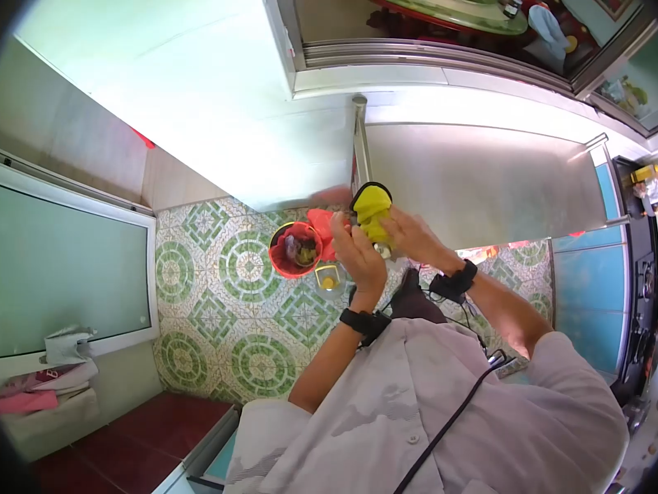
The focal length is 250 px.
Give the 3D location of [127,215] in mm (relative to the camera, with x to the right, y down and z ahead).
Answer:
(-1346, -200, 1266)

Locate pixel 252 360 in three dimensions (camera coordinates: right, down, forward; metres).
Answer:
(-0.462, 0.682, 1.363)

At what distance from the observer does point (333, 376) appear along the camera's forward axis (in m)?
0.356

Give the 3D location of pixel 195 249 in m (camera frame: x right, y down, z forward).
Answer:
(-0.851, 0.020, 1.453)

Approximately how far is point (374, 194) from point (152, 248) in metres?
1.651

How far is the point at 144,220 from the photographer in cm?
140.4

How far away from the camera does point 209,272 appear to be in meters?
1.434

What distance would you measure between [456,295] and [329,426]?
307 mm

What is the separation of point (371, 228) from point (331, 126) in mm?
311

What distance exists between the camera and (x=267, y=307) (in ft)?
4.593

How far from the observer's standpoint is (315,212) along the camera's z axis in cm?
110.9

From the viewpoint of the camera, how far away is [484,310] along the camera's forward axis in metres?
0.344

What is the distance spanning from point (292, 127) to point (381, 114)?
22.3cm

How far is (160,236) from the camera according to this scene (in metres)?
1.496

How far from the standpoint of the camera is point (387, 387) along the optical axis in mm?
259

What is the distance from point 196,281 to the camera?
1.432 meters

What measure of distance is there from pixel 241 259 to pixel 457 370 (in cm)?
136.3

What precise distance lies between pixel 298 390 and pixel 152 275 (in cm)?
159.0

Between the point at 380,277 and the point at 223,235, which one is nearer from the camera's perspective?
the point at 380,277
